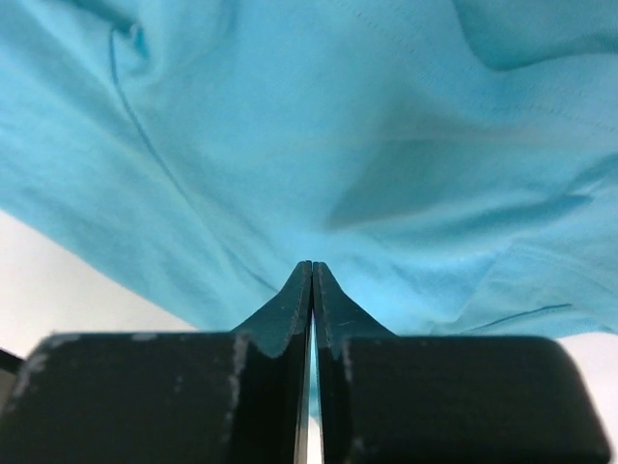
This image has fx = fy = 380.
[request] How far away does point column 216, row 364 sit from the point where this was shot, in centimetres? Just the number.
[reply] 3.1
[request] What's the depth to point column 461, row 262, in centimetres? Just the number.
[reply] 17.4
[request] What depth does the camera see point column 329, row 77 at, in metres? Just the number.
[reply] 0.129
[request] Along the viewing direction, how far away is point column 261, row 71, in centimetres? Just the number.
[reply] 13.0
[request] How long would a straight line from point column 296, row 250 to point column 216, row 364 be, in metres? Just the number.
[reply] 0.153
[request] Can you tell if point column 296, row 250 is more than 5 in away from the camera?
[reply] Yes
